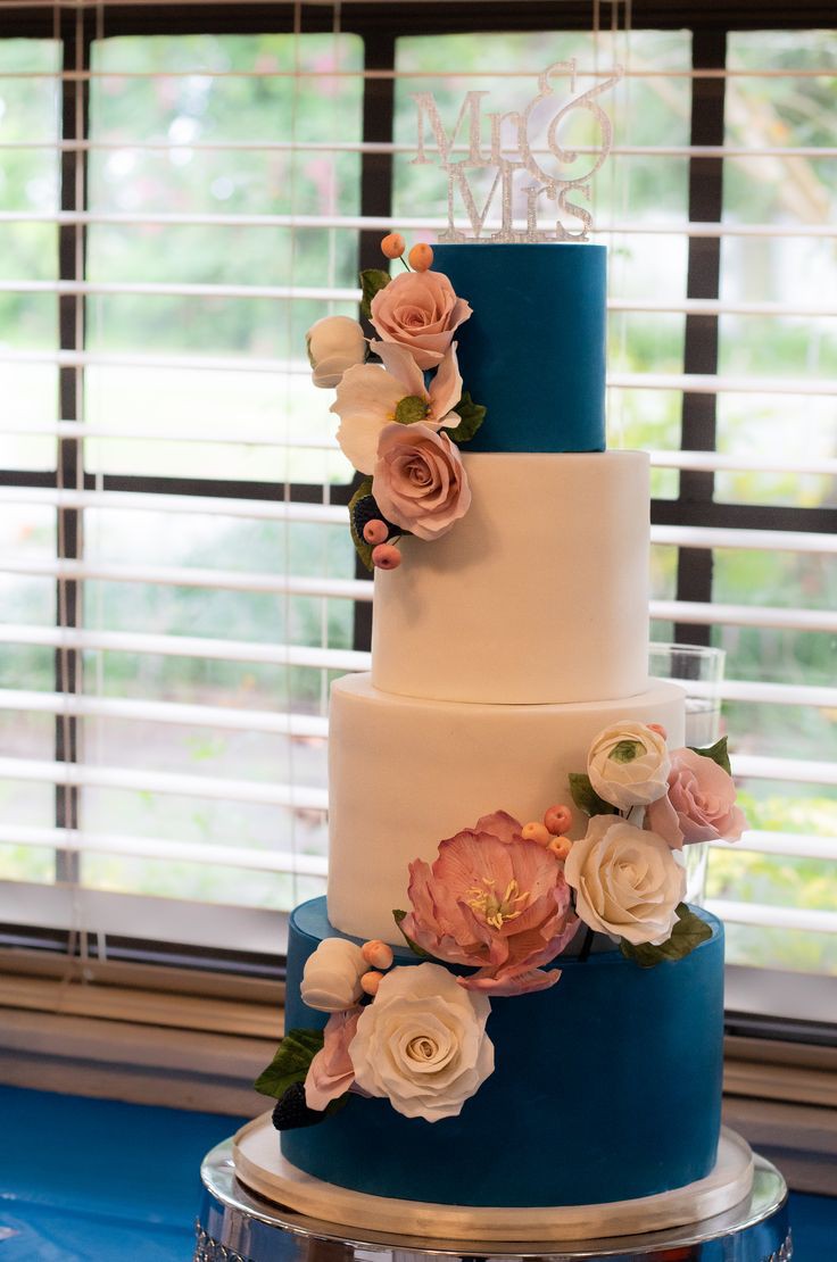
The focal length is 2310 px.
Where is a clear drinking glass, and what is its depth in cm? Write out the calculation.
Pixel: (697, 723)
Endpoints: (689, 645), (699, 903)
Apparent size = √((699 - 689)² + (903 - 645)²) = 258 px
Physical size ≈ 18.0 cm
Distance from the camera = focal length × physical size / apparent size = 2310 × 18.0 / 258 = 161.2 cm
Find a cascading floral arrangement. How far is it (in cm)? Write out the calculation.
Pixel: (505, 929)
Endpoints: (274, 1111), (724, 758)
Apparent size = √((724 - 274)² + (1111 - 758)²) = 572 px
Physical size ≈ 31.5 cm
Distance from the camera = focal length × physical size / apparent size = 2310 × 31.5 / 572 = 127.2 cm
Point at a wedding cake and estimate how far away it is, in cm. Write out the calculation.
Pixel: (500, 780)
Endpoints: (485, 250), (515, 1204)
Apparent size = √((515 - 485)² + (1204 - 250)²) = 954 px
Physical size ≈ 54.5 cm
Distance from the camera = focal length × physical size / apparent size = 2310 × 54.5 / 954 = 132.0 cm
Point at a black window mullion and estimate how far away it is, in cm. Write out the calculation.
Pixel: (73, 393)
Endpoints: (67, 880), (73, 15)
Apparent size = √((73 - 67)² + (880 - 15)²) = 865 px
Physical size ≈ 71.2 cm
Distance from the camera = focal length × physical size / apparent size = 2310 × 71.2 / 865 = 190.1 cm
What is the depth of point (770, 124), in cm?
172.8
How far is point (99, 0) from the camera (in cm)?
182.6
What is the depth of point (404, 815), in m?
1.34
